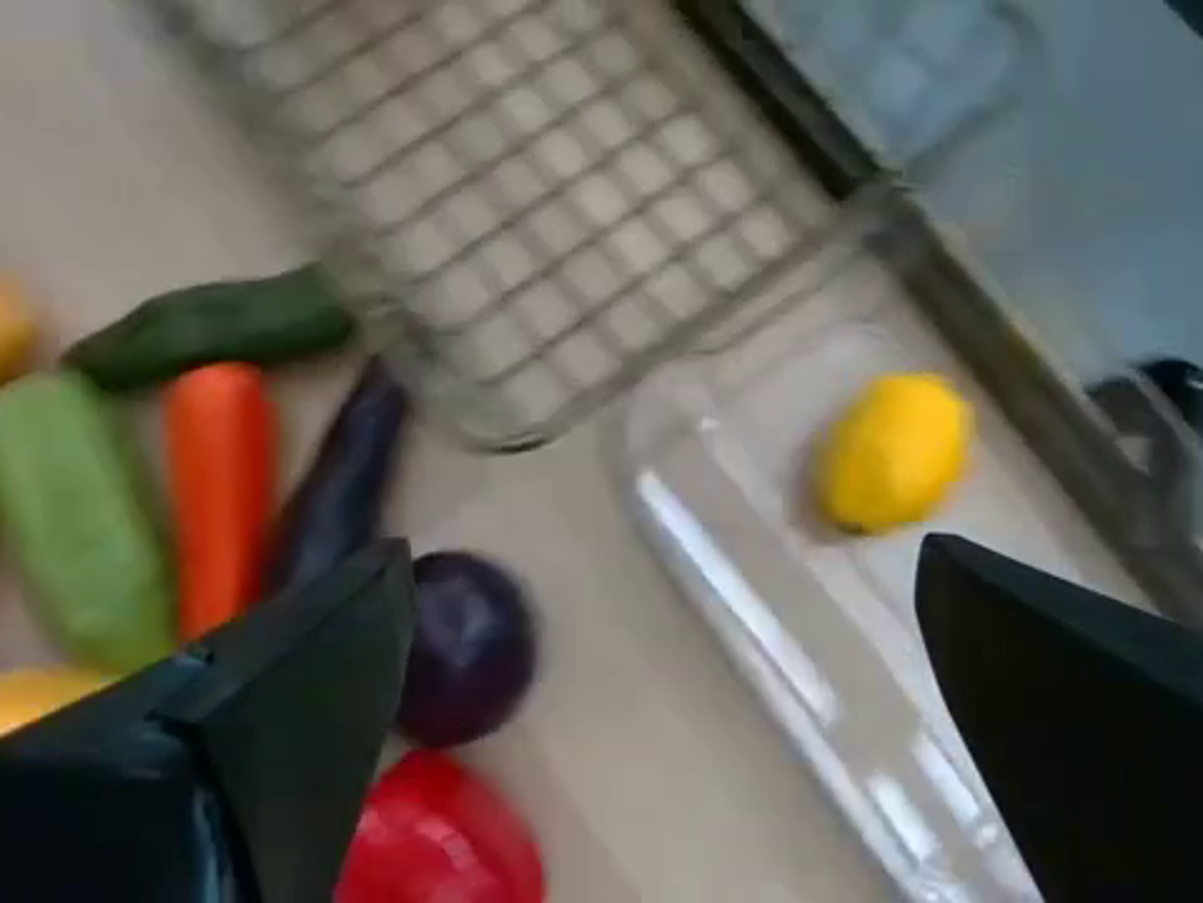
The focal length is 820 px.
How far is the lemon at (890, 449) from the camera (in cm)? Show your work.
Actual size ≈ 6.0 cm
Endpoints: (890, 374), (890, 530)
Apparent size = 530 − 374 = 156 px
Depth = focal length × actual size ÷ apparent size = 820 × 6.0 ÷ 156 = 31.5 cm
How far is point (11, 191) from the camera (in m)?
0.363
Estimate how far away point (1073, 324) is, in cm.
34.9
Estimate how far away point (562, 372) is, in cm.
35.2
